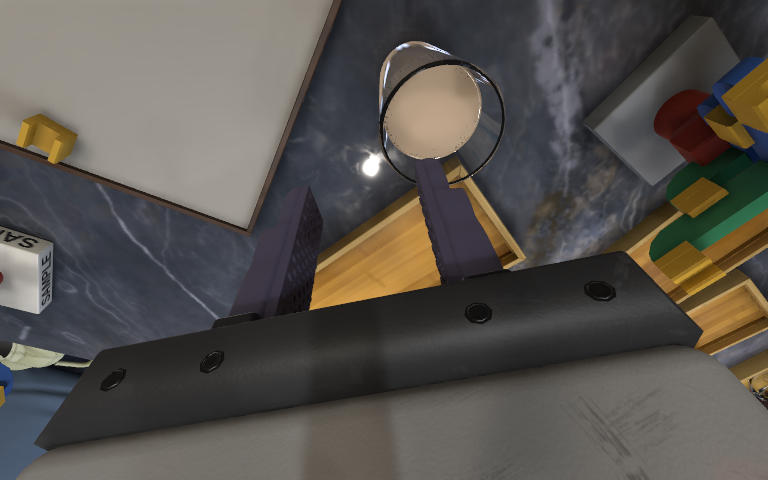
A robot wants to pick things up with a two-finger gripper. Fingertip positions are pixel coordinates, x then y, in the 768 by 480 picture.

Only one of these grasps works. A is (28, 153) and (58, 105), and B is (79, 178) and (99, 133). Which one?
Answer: A

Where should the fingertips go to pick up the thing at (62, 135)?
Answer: [[18, 118], [85, 154]]

